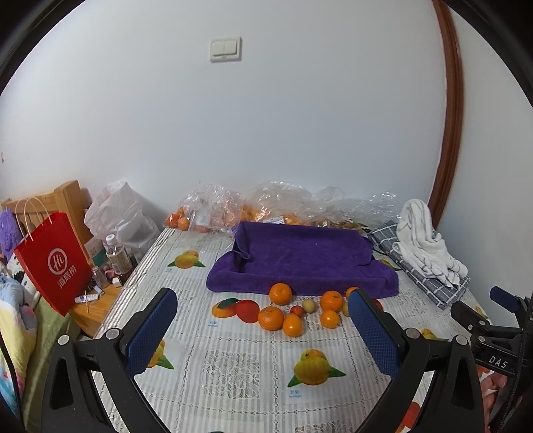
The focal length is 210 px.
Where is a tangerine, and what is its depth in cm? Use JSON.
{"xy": [280, 293], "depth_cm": 34.5}
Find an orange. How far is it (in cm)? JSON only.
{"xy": [270, 317], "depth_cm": 30.0}
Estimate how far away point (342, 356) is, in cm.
26.1
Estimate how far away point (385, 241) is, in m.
0.503
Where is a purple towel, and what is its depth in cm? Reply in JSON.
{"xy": [315, 260], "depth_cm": 46.7}
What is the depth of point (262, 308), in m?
0.348
